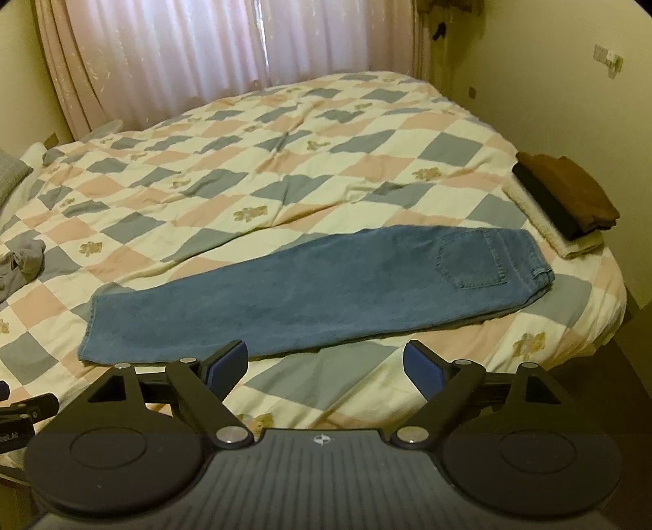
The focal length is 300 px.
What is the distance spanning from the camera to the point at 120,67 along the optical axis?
125.6 cm

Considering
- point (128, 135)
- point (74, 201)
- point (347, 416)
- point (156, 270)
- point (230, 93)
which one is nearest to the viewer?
point (347, 416)

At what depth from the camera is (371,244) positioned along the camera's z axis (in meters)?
0.567

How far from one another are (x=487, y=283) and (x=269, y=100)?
1.149 metres

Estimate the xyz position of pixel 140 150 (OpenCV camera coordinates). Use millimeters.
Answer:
(-767, -530, 1016)

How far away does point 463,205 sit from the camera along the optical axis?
0.664 m

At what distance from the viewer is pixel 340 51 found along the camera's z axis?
1.628 m

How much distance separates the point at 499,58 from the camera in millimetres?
1392

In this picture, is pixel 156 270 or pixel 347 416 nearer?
pixel 347 416

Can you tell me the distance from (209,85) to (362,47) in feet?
3.488

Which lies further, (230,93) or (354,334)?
(230,93)

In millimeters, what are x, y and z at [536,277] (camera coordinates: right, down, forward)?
(402, -2, 481)

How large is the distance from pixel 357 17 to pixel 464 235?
1.861 metres

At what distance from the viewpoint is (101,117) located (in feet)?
4.785

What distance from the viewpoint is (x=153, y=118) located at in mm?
1641

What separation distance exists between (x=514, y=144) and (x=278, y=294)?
2.034 metres

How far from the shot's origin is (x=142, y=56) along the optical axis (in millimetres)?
1270

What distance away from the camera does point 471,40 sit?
1.532m

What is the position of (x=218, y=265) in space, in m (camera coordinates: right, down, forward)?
(-0.220, -0.027, 0.601)

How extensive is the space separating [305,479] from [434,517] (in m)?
0.023

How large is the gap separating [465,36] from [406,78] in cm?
107.0

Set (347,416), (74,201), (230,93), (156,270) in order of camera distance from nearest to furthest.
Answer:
(347,416) < (156,270) < (74,201) < (230,93)

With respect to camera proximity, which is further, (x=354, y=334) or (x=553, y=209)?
(x=553, y=209)
